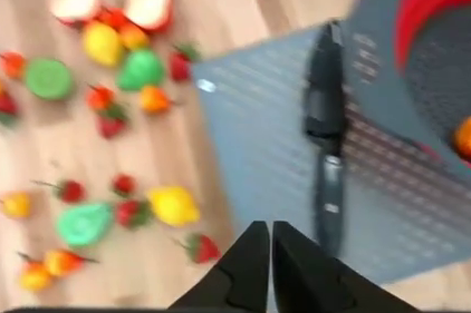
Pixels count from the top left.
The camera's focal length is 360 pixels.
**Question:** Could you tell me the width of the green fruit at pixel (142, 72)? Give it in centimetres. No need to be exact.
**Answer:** 6 centimetres.

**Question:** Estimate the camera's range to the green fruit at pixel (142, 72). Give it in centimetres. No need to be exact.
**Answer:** 43 centimetres.

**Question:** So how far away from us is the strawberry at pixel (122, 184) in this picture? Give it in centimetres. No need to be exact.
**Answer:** 42 centimetres.

